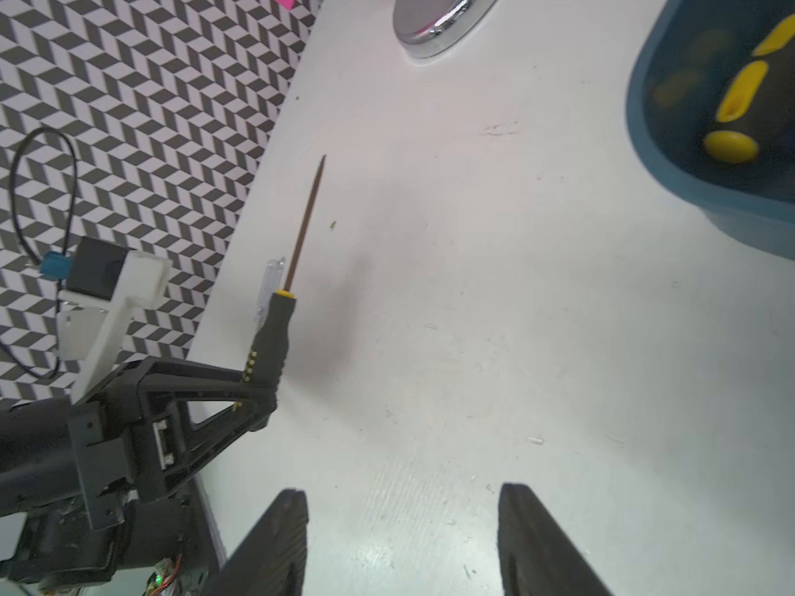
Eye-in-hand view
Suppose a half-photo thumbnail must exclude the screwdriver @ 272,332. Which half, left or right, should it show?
Right.
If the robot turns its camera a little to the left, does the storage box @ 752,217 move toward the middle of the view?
No.
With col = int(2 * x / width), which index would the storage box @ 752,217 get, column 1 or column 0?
Column 1.
